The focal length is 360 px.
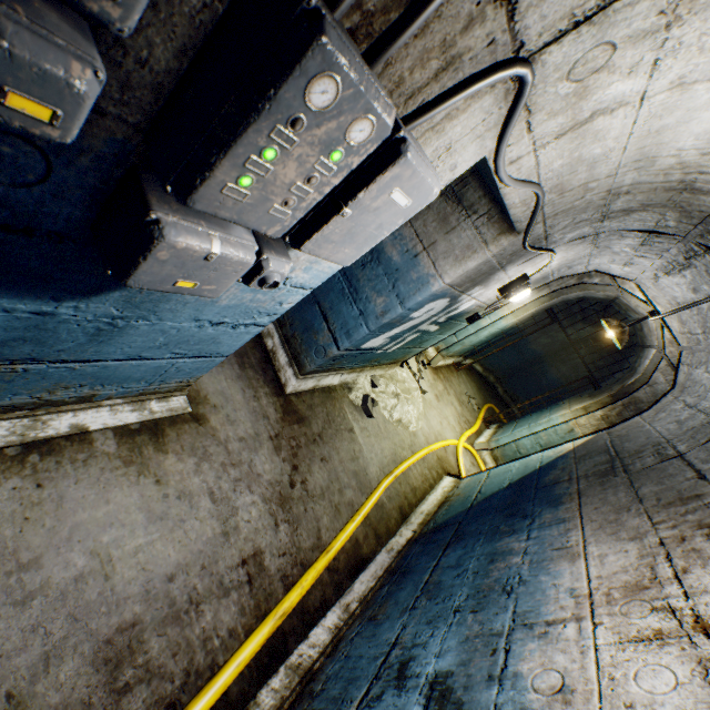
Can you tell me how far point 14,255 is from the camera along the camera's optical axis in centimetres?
80

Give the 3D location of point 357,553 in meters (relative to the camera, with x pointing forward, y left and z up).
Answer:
(2.83, -0.02, -1.58)

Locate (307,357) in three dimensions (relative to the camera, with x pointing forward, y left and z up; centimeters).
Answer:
(302, 40, -2)

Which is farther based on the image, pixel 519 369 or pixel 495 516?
pixel 519 369

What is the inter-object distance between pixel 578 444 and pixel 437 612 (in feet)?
8.68

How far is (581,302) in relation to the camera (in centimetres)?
689

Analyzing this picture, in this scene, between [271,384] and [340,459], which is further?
[340,459]

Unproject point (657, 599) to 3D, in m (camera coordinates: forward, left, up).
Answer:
(1.35, -1.15, -0.93)

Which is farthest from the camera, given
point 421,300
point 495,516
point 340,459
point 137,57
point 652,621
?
point 340,459

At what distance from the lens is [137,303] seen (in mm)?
1155

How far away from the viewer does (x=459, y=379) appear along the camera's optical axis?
759 centimetres

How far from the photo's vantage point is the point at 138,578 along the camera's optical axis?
1.66 meters

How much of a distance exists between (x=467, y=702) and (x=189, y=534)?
1486 mm

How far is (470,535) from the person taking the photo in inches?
107

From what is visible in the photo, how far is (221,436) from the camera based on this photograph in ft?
7.79

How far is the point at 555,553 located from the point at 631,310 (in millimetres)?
4844

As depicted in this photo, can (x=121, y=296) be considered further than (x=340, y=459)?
No

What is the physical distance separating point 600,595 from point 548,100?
1.89m

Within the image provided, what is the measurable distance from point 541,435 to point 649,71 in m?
5.64

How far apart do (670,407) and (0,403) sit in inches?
182

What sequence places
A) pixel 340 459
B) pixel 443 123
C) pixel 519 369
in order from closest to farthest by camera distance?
pixel 443 123 → pixel 340 459 → pixel 519 369

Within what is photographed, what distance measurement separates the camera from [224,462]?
230 cm

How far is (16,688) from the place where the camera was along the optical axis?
1246mm
